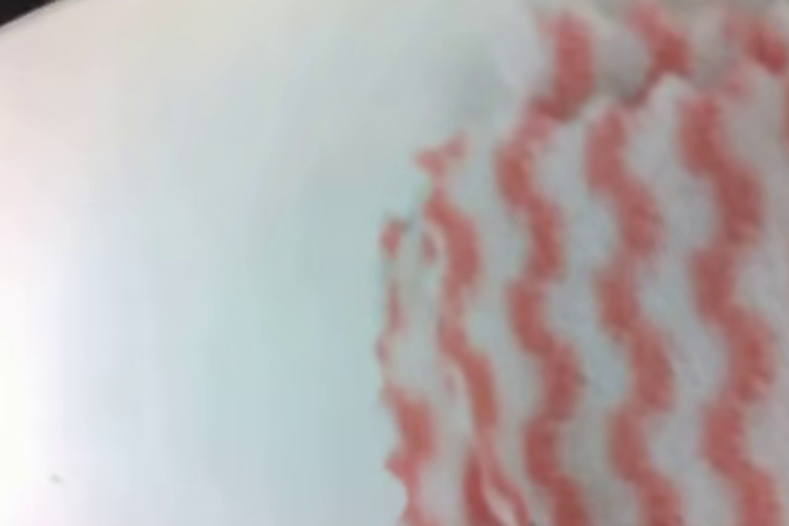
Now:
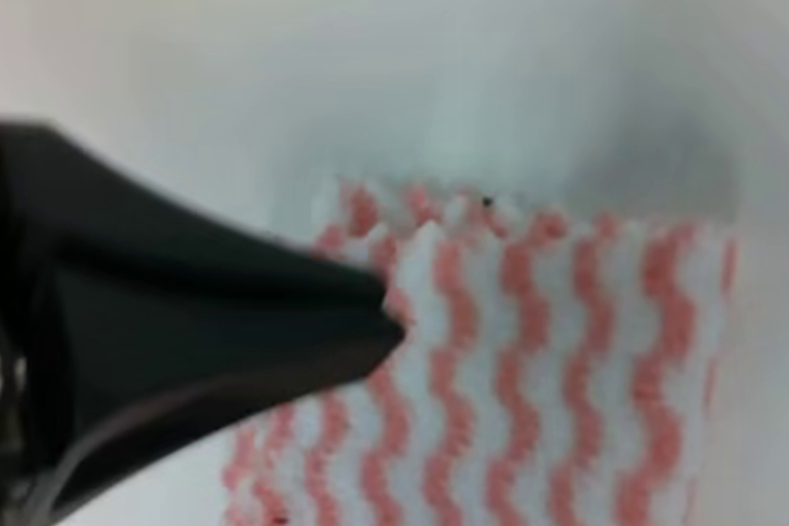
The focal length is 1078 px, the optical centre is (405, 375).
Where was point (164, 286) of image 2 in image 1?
moved
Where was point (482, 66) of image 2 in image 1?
out of view
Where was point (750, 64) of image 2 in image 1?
out of view
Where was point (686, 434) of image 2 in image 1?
out of view
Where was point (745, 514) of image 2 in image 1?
out of view
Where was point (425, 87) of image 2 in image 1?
out of view
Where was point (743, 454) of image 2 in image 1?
out of view
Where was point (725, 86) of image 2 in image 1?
out of view
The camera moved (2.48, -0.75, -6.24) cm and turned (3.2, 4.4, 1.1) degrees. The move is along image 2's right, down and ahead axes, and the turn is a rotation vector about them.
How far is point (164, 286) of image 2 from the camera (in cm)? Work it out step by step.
In image 1: it moved, so can't triangulate
Estimated depth ≈ 13.7 cm
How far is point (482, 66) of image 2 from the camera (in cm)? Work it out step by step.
In image 1: out of view, so can't triangulate
Estimated depth ≈ 23.1 cm
